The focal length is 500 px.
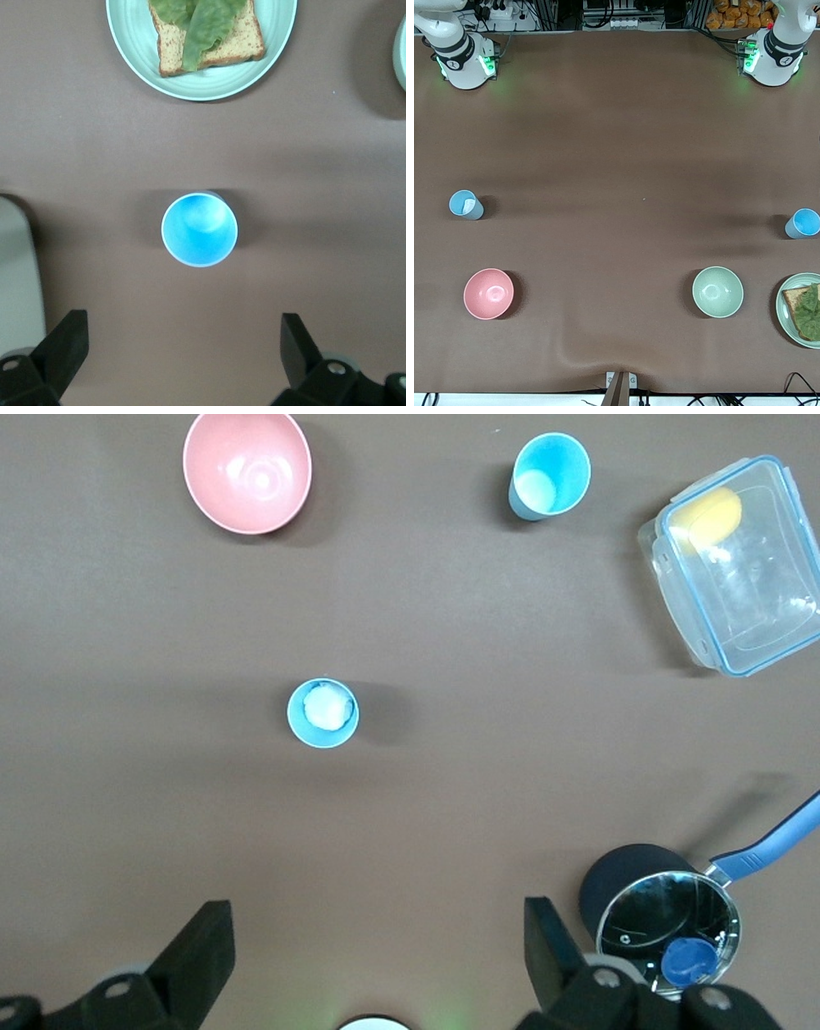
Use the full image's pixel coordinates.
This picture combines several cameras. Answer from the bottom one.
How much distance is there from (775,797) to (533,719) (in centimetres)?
33.6

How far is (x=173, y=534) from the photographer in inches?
22.61

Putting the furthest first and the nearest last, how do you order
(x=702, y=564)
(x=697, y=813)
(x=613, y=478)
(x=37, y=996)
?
(x=37, y=996)
(x=697, y=813)
(x=613, y=478)
(x=702, y=564)

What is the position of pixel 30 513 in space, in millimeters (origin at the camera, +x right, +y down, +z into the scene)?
(-444, -244, 570)

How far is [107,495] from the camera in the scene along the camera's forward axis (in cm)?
56.6

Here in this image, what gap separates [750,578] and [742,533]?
0.050m

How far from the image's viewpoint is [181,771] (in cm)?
63.3

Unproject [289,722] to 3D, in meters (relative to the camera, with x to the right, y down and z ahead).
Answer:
(-0.139, -0.003, 0.560)

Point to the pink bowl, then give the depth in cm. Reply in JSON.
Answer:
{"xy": [249, 470], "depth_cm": 55.1}

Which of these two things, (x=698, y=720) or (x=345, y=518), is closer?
(x=345, y=518)

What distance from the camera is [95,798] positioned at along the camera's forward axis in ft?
2.100

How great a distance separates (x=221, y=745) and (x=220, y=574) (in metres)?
0.208

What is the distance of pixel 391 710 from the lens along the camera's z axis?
617mm

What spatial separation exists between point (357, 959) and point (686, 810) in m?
0.487

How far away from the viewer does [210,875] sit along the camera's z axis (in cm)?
66.2

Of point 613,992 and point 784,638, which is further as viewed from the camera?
point 784,638

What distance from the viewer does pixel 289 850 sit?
2.149ft

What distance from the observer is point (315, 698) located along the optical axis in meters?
0.599
